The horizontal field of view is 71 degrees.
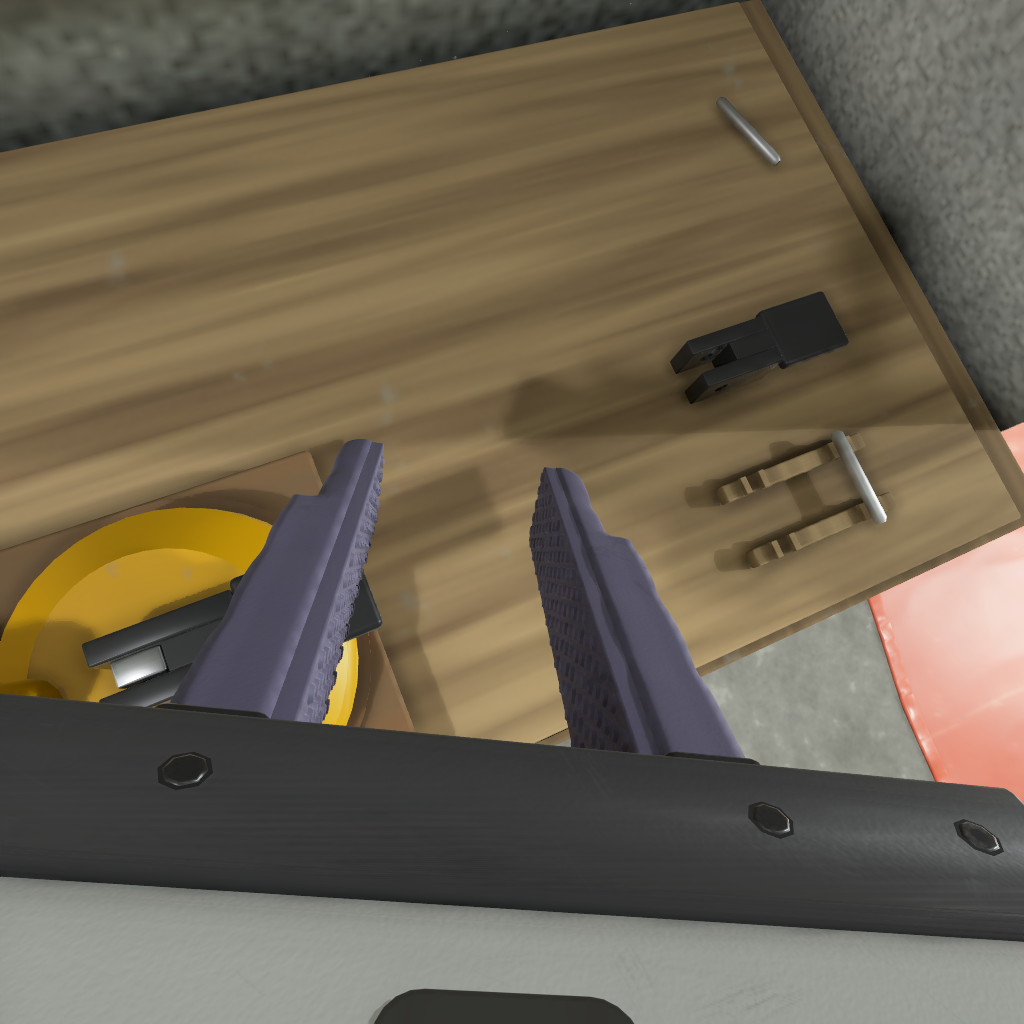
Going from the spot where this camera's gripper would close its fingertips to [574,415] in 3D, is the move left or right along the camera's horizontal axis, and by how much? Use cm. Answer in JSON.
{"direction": "right", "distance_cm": 4.5}

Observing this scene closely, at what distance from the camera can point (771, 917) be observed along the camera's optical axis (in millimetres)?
65

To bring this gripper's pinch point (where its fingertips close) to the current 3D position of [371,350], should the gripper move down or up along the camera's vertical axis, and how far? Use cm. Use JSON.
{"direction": "up", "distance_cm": 6.8}

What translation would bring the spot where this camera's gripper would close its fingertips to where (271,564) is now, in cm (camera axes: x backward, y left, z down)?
(8.2, 2.7, 1.5)

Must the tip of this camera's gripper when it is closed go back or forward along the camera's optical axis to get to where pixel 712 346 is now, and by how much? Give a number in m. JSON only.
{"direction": "forward", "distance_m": 0.124}

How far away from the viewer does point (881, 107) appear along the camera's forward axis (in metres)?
0.39

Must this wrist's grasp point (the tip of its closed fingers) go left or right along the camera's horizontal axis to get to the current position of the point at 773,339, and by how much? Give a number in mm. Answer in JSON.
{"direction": "right", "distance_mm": 138}

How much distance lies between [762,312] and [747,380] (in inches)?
1.27

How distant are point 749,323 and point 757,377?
0.089 ft

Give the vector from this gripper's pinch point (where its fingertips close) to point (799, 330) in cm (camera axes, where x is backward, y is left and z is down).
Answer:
(-13.4, -15.2, -8.1)

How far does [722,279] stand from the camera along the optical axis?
0.37 m

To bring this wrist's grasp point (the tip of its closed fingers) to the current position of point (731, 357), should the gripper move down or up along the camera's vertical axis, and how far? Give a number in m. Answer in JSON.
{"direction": "up", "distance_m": 0.067}

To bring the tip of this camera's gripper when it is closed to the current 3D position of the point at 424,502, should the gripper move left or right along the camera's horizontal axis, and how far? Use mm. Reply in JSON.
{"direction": "left", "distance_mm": 23}

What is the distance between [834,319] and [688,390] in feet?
0.26

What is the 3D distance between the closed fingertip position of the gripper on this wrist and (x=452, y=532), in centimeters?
10.7

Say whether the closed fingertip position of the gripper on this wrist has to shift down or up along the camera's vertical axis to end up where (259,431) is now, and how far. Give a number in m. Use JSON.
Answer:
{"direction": "up", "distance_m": 0.029}

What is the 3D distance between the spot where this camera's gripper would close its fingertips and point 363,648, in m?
0.09

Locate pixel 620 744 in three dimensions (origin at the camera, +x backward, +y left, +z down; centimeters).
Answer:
(-10.3, -1.6, 3.3)

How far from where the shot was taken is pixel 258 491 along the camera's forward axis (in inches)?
11.10

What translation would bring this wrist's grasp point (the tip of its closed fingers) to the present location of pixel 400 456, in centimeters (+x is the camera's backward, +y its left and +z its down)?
(-11.0, 3.4, -1.9)
